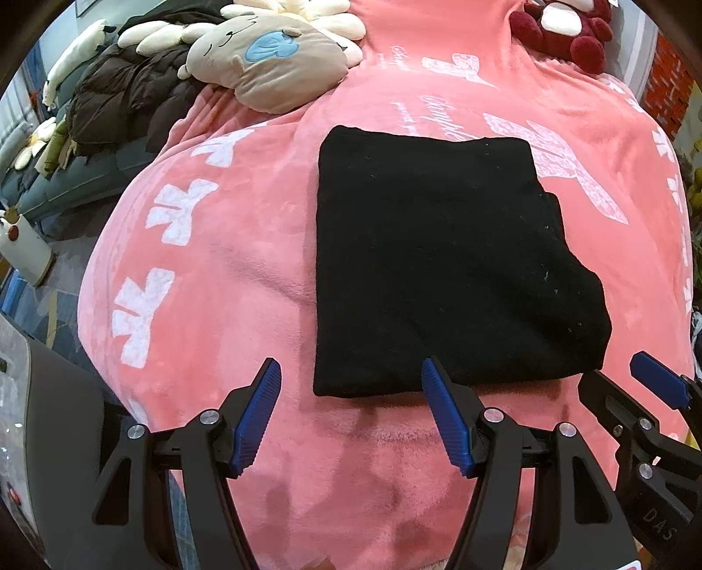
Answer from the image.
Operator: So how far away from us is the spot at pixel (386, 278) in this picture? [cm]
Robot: 16.3 centimetres.
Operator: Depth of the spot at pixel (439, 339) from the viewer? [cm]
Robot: Around 14.7 centimetres.
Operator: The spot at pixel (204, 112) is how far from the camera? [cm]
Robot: 45.8 centimetres, roughly.
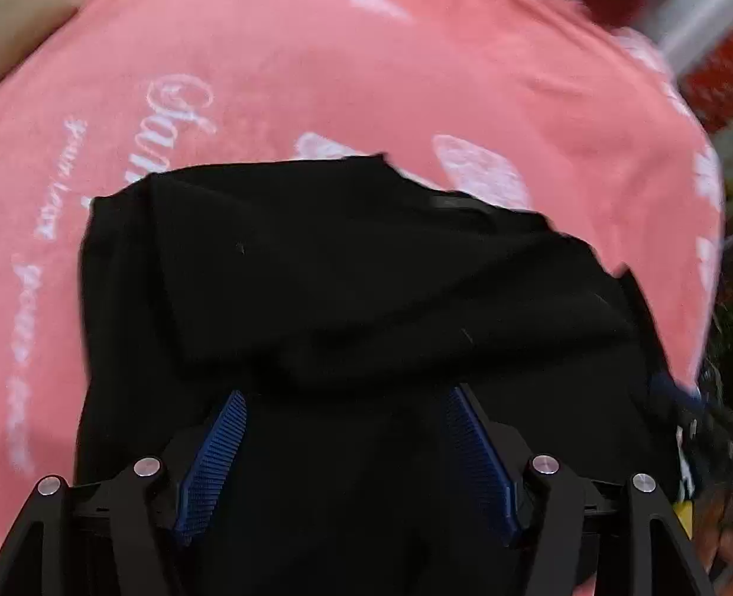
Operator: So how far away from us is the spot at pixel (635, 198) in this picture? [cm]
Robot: 41.3 centimetres.
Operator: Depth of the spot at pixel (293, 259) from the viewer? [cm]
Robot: Around 14.6 centimetres.
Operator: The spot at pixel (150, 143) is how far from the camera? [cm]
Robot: 16.7 centimetres, roughly.
